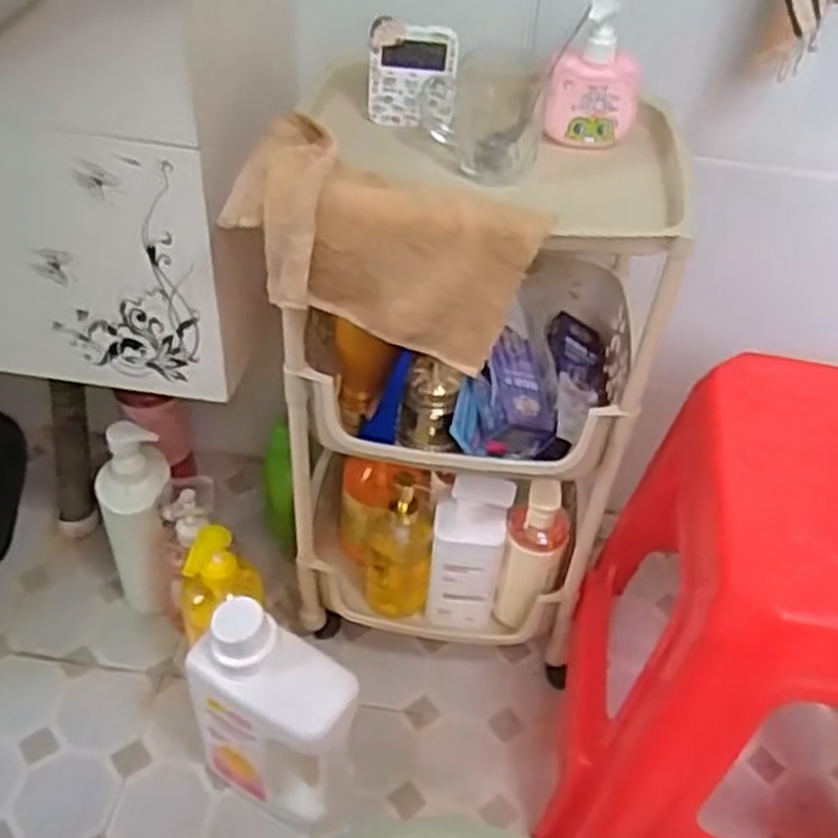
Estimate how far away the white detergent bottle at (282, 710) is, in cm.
83.4
